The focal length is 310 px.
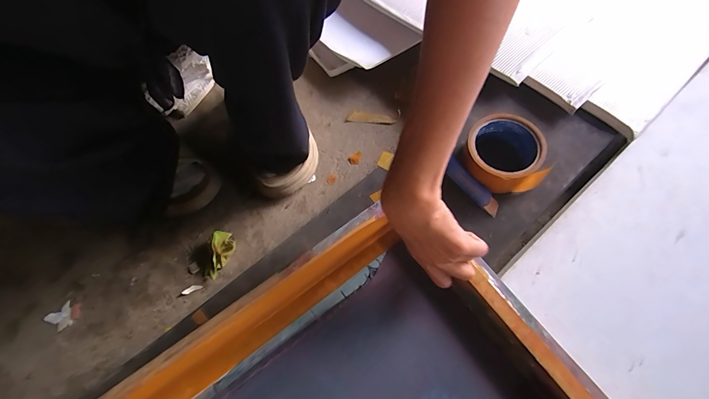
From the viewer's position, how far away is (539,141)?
0.38m

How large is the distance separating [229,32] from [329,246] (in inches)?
11.07

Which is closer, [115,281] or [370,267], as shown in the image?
[370,267]

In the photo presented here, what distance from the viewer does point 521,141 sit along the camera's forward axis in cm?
39.8

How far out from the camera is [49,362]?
409 mm

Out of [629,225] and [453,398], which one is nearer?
[453,398]

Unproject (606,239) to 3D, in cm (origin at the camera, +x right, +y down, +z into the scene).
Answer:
(30.5, 4.8, 38.1)

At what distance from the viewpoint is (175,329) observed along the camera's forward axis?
0.36m

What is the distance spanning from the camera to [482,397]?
313 mm

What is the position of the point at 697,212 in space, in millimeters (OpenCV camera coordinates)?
(421, 16, 386)

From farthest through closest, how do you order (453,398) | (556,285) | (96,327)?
1. (96,327)
2. (556,285)
3. (453,398)

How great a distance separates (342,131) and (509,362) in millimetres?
397

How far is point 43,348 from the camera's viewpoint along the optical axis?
414 millimetres

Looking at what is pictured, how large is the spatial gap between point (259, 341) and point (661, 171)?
54.4cm

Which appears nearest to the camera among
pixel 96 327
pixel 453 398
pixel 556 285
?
pixel 453 398

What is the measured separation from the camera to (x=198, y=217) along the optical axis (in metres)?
0.48

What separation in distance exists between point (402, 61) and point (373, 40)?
2.61 inches

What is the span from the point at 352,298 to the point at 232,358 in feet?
0.47

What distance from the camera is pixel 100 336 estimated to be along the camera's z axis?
0.42 meters

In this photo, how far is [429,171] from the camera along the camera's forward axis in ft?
0.81

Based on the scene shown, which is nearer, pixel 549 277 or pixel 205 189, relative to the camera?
pixel 549 277

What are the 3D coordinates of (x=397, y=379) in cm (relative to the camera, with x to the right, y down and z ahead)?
(4.4, 18.5, 32.4)

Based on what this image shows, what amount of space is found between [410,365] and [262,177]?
0.32 m
